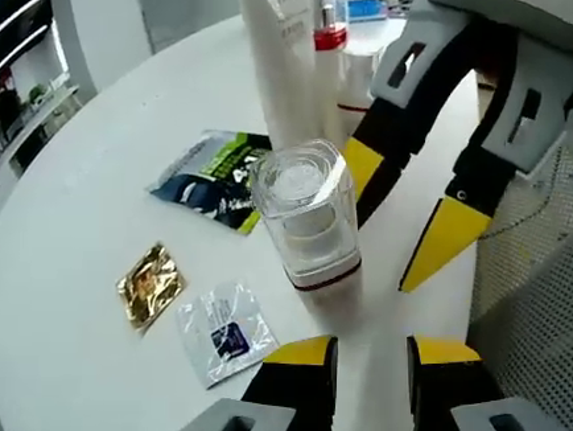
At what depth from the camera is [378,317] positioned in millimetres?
160

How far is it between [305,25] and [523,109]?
0.376ft

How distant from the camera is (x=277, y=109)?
0.461 feet

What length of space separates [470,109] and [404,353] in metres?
0.311

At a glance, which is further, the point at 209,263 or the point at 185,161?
the point at 185,161

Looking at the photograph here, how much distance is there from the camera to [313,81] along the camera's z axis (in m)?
0.145

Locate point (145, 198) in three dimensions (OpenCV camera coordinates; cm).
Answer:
(-16.3, -1.8, 29.1)

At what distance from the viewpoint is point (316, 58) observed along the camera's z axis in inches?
6.12

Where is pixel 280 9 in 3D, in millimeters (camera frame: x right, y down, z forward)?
(-10, -94, 105)

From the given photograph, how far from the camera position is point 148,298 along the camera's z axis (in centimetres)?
20.8

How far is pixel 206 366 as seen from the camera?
164 millimetres

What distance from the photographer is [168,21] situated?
236.1 cm

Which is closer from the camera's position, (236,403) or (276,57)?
(236,403)

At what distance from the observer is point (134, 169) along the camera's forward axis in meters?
0.341

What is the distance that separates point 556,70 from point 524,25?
0.072ft

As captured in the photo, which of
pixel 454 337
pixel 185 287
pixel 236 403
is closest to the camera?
pixel 236 403

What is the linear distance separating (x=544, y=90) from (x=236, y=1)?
2857mm

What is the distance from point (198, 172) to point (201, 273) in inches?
4.78

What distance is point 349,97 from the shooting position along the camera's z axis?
16.2cm

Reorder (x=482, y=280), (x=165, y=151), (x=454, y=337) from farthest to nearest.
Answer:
1. (x=165, y=151)
2. (x=482, y=280)
3. (x=454, y=337)

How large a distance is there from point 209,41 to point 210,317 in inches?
36.29

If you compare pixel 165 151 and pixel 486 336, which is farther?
pixel 165 151

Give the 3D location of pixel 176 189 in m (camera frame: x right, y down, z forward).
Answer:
(-0.120, -0.027, 0.283)
